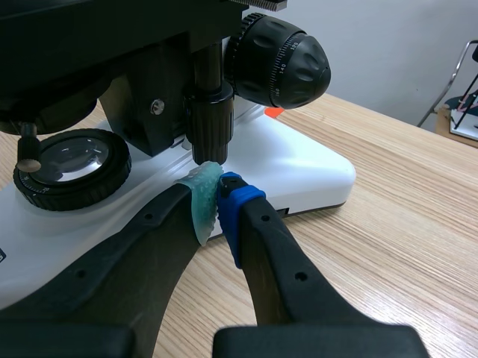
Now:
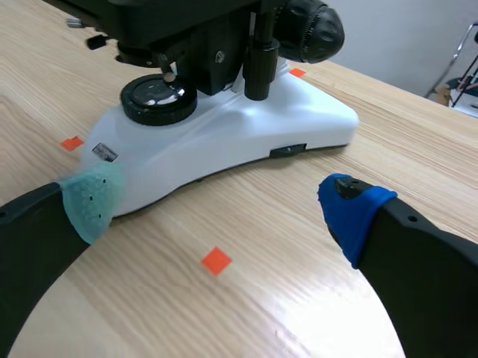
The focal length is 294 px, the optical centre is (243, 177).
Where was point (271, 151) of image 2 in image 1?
hidden
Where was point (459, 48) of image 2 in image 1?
[458, 66]
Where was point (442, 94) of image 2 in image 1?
[442, 115]
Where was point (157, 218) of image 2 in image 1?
hidden
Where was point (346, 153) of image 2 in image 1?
[340, 213]
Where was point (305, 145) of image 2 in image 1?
[287, 209]
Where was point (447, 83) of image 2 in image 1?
[447, 102]
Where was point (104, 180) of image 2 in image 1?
out of view
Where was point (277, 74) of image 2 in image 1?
[248, 117]
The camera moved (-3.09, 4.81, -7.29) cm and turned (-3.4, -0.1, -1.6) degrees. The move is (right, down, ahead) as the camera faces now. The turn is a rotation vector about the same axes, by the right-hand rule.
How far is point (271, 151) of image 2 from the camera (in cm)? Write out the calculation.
In image 1: hidden, so can't triangulate
Depth ≈ 30.7 cm
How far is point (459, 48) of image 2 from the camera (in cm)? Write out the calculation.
In image 1: (458, 66)
Lens distortion: small
With the camera's turn undone = (458, 66) rotated by (3.4, 0.1, 1.6) degrees = (467, 52)
Disparity in x = 467 − 459 = 8 px, too small to triangulate
Depth ≈ 93.8 cm
